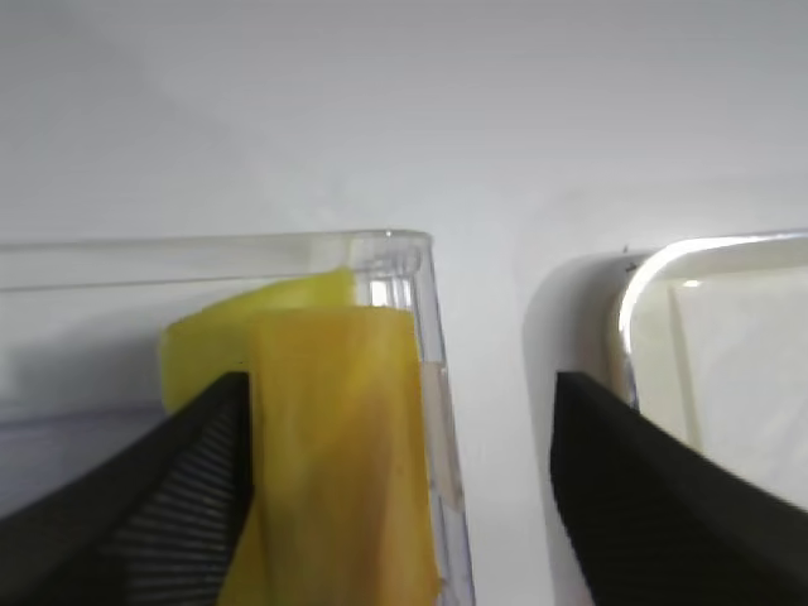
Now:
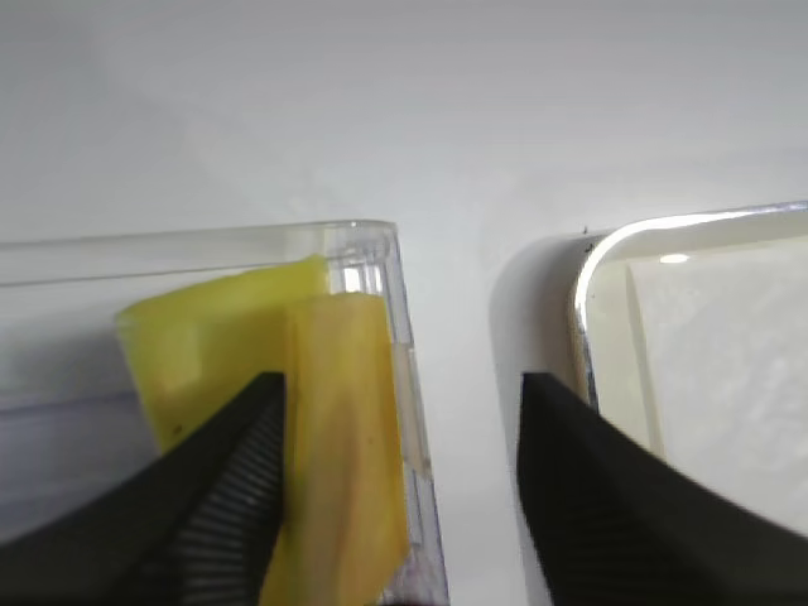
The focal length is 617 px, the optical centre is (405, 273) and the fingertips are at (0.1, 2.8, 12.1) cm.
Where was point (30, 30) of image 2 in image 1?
[52, 29]
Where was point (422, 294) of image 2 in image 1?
[455, 310]
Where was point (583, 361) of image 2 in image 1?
[627, 387]
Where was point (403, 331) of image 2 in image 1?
[434, 349]
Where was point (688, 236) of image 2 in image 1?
[737, 258]
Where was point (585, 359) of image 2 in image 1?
[629, 384]
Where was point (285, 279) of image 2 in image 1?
[309, 291]
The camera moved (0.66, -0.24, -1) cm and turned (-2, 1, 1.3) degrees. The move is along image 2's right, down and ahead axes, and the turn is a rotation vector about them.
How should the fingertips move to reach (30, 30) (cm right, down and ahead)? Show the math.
Match in image 1: (52, 29)
Lens distortion: small
Corrected for the turn = (52, 29) rotated by (2, -1, -1.3) degrees = (26, 9)
Parallax in y = 9 - 30 = -21 px
Pixels from centre = 9 - 273 = -264 px
Depth = (focal length * move down - pixels from centre * move ahead) / parallax = (617 * (-0.24) - (-264) * (-1)) / (-21) = (-148.08 - 264) / (-21) = -412.08 / (-21) = 19.6 cm
Right of the camera: about -11.8 cm
Down from the camera: about -7.6 cm
Offset = (right, down, depth) - fingertips = (-11.8, -7.6, 19.6) - (0.1, 2.8, 12.1) = (-11.9, -10.4, 7.5) cm
Between the fingers? no
